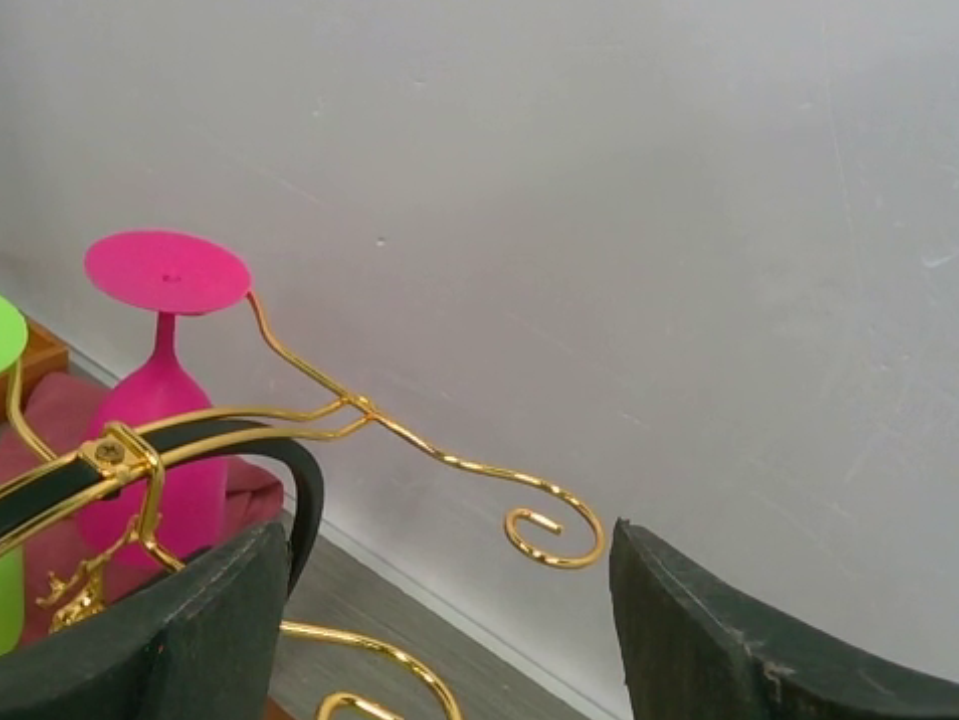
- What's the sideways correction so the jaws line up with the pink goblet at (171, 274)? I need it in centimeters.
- 13.2 cm left
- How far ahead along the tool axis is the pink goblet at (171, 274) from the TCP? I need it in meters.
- About 0.217 m
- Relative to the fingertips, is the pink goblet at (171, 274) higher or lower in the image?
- Higher
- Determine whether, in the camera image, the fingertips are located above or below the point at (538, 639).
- Above
